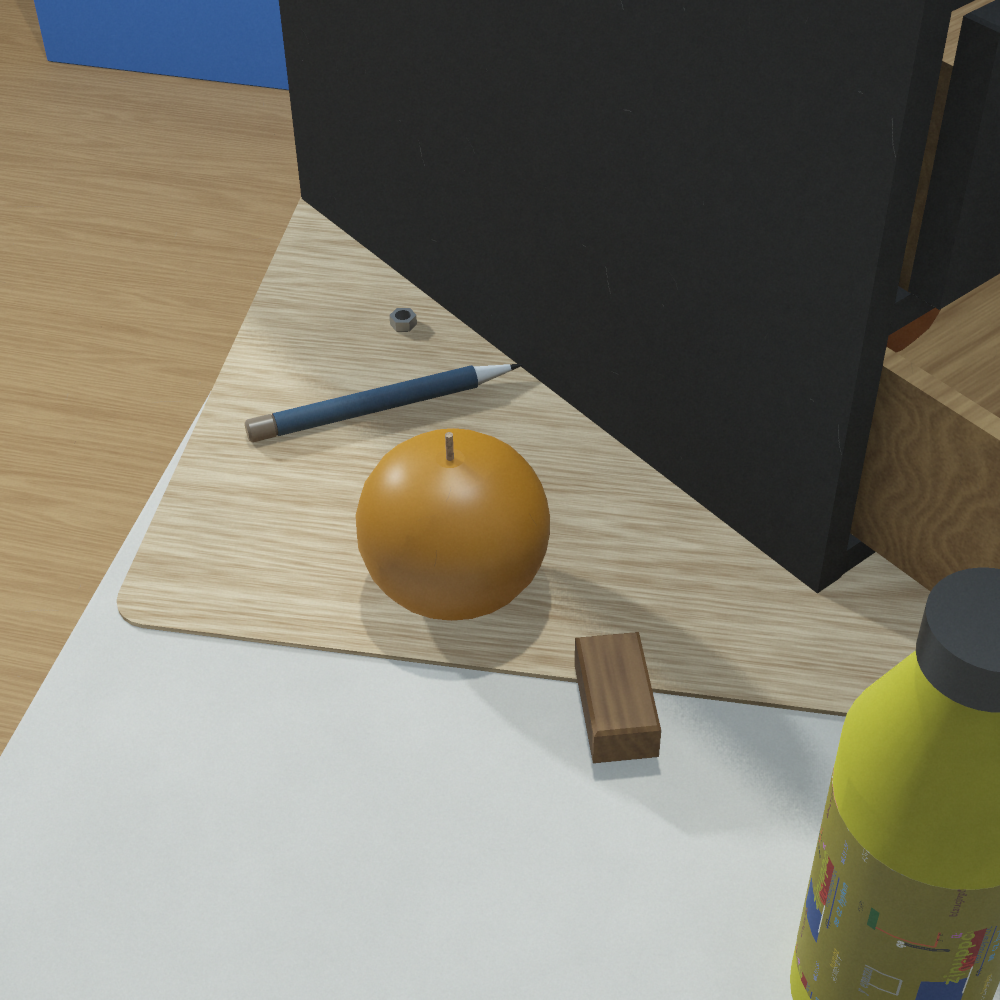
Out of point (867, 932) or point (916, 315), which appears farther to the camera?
point (916, 315)

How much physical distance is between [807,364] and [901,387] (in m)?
0.030

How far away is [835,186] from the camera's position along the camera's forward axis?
46.2cm

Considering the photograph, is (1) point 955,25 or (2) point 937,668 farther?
(1) point 955,25

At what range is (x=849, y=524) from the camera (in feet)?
1.789

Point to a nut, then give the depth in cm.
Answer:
(403, 319), 67.1 cm

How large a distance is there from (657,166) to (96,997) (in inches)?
11.91

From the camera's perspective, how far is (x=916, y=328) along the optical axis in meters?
0.593

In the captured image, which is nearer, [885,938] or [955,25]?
[885,938]

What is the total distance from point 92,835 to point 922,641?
26.8 cm

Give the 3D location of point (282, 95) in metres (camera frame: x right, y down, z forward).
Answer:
(-0.338, -0.629, 2.532)

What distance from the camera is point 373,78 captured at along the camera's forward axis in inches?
25.09

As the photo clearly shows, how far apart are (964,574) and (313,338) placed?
364 millimetres

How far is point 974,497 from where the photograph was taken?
0.505 metres

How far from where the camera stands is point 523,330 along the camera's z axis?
0.634m

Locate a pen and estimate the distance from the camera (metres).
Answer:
(371, 401), 0.623 metres

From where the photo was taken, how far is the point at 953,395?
500 millimetres

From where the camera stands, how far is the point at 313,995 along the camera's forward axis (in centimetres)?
45.5

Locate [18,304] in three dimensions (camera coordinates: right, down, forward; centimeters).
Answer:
(-63.7, -25.9, 215.7)
